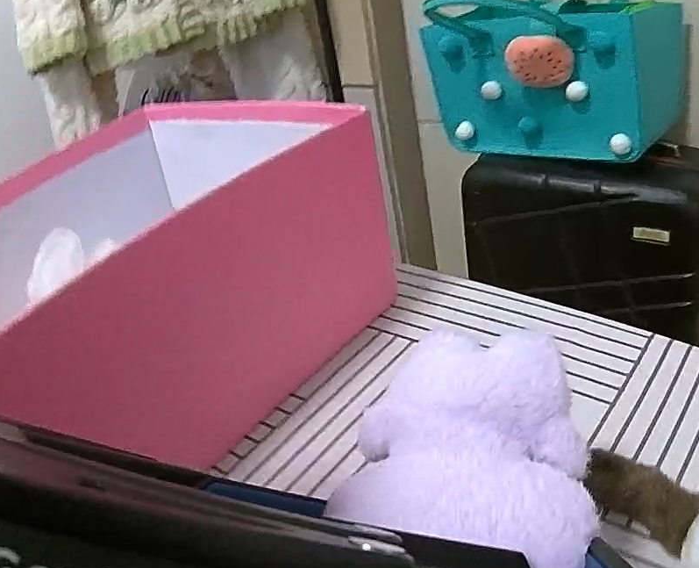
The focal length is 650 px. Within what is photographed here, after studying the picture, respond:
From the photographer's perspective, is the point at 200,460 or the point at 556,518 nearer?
the point at 556,518

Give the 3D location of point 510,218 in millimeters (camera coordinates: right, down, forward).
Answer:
(214, -92, 864)

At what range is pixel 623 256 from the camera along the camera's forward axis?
0.790m

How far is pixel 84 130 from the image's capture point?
44.66 inches

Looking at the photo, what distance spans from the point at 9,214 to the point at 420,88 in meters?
0.879

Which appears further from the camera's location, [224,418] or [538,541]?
[224,418]

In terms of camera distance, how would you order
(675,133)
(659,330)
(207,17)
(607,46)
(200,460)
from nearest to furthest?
1. (200,460)
2. (607,46)
3. (659,330)
4. (675,133)
5. (207,17)

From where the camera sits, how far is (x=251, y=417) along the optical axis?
286mm

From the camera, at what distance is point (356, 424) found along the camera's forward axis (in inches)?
11.06

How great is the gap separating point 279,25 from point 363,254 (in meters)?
1.095

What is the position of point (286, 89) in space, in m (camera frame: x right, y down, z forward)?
(-0.142, -0.419, 1.359)

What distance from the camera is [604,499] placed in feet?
0.697

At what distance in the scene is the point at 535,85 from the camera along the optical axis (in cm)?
76.4

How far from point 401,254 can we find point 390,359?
117.2cm

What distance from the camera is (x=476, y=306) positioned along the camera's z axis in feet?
1.120

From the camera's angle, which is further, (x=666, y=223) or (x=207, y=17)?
(x=207, y=17)

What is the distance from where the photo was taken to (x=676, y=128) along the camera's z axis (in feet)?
2.857

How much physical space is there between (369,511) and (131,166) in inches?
14.18

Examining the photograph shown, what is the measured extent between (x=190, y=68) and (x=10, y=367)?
1.523m

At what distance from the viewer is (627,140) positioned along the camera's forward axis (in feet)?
2.451

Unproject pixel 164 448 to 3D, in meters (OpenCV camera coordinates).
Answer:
(-0.075, 0.062, 0.249)

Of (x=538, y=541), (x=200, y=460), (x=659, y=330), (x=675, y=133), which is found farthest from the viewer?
(x=675, y=133)

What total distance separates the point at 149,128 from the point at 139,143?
0.042 feet
